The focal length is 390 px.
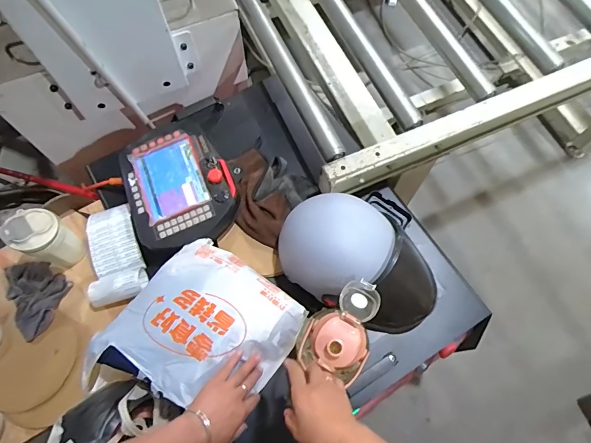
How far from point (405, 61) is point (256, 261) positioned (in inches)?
56.06

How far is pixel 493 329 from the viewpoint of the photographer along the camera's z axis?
134.7 cm

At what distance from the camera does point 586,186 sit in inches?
61.56

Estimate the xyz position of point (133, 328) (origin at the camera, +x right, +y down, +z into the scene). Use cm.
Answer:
(-27.2, 18.0, 65.7)

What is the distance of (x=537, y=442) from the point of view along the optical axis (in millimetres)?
1258

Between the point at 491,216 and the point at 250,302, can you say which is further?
the point at 491,216

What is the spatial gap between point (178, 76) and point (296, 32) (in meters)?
0.419

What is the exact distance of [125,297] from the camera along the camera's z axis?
2.641 feet

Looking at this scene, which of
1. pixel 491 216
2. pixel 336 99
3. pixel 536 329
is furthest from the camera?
pixel 491 216

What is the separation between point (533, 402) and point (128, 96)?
1536 millimetres

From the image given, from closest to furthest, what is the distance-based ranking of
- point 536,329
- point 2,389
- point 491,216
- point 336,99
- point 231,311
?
point 231,311 < point 2,389 < point 336,99 < point 536,329 < point 491,216

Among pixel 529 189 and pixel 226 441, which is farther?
pixel 529 189

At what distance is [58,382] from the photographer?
0.764 m

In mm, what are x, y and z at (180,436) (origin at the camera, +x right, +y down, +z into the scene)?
(-148, 277, 501)

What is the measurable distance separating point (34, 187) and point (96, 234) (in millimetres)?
896

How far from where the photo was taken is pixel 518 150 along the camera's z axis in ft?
5.302

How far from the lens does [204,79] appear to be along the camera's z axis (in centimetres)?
110.1

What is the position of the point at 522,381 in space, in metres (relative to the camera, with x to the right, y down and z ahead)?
(0.756, 0.534, 1.299)

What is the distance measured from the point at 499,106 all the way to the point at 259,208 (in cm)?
57.2

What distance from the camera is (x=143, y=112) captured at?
1053 millimetres

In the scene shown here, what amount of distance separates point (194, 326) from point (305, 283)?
232 millimetres

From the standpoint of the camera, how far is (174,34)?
0.908m

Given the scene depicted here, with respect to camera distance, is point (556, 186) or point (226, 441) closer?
point (226, 441)
